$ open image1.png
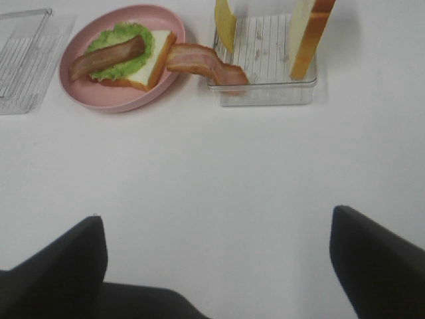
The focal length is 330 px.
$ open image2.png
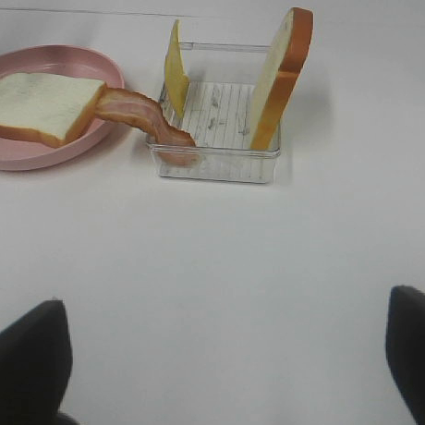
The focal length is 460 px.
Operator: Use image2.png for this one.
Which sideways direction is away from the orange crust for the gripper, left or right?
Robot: left
